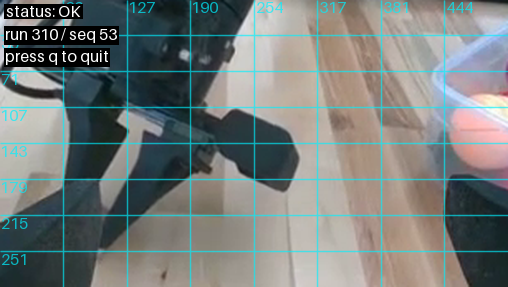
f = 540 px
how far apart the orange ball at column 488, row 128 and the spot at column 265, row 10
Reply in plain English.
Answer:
The distance from the orange ball at column 488, row 128 to the spot at column 265, row 10 is 32.3 cm.
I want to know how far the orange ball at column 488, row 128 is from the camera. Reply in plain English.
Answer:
The distance between the camera and the orange ball at column 488, row 128 comes out to 34.3 cm.
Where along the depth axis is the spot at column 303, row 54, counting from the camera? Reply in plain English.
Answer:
The z-distance from the camera to the spot at column 303, row 54 is 53.6 cm.
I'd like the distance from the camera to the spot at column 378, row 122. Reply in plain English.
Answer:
The camera sees the spot at column 378, row 122 at a depth of 46.3 cm.
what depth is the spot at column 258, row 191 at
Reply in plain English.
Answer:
The distance from the camera to the spot at column 258, row 191 is 37.9 cm.
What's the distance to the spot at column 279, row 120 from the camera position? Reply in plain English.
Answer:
In this image, the depth of the spot at column 279, row 120 is roughly 44.6 cm.
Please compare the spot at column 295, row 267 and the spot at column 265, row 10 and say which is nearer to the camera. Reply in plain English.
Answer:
In the depth comparison of the spot at column 295, row 267 and the spot at column 265, row 10, the closer one is the spot at column 295, row 267.
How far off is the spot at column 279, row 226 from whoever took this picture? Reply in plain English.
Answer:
In this image, the depth of the spot at column 279, row 226 is roughly 35.8 cm.
